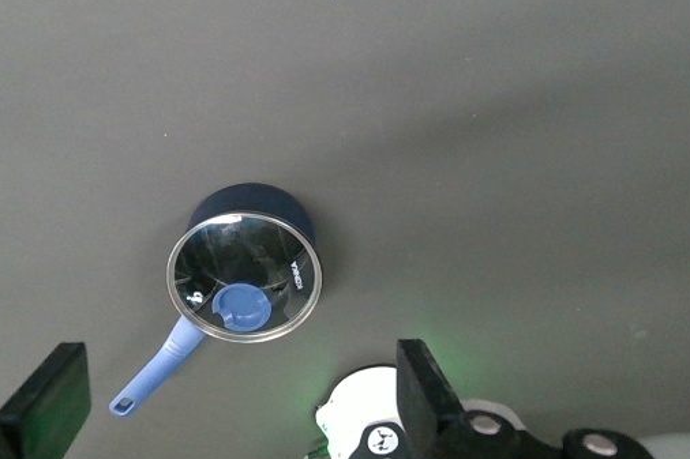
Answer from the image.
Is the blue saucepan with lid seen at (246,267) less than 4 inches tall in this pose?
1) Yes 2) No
2) No
